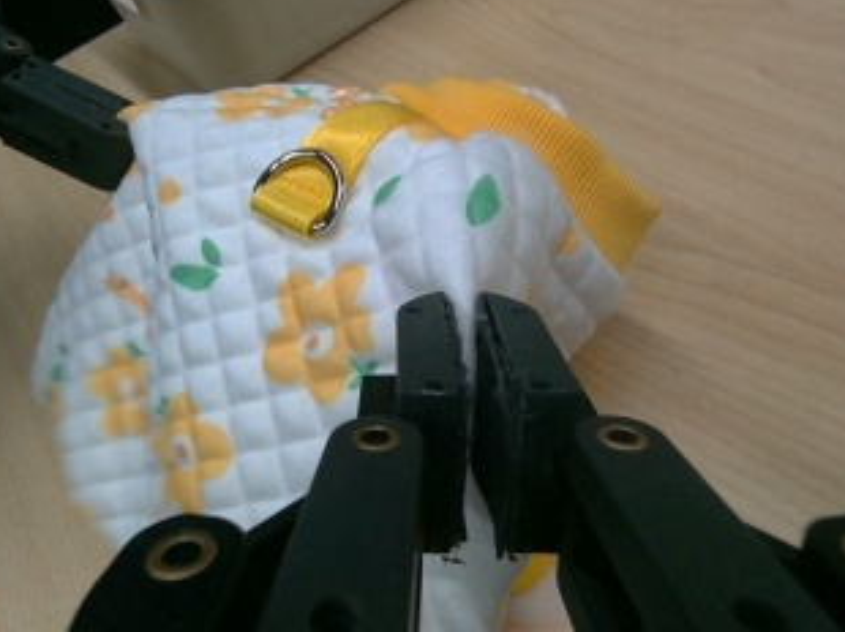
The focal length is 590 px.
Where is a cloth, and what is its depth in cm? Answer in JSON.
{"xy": [222, 325], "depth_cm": 12.0}
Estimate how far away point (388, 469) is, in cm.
6.1
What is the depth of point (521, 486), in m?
0.074
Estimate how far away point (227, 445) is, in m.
0.112
